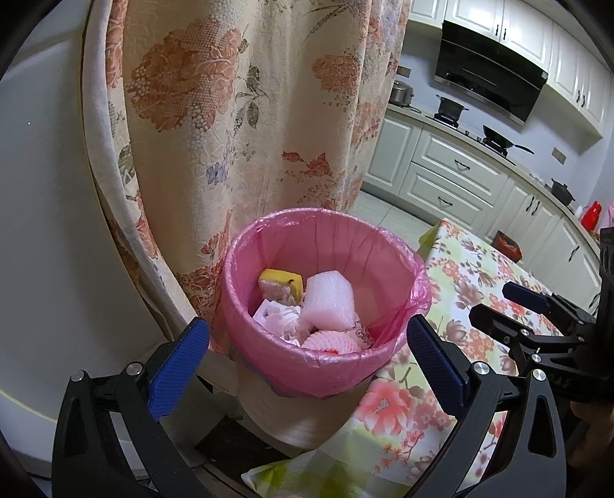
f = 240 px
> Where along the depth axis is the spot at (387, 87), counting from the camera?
I'd estimate 0.478 metres.
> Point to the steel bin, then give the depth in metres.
I can't see the steel bin here.
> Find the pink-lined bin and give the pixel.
(325, 367)
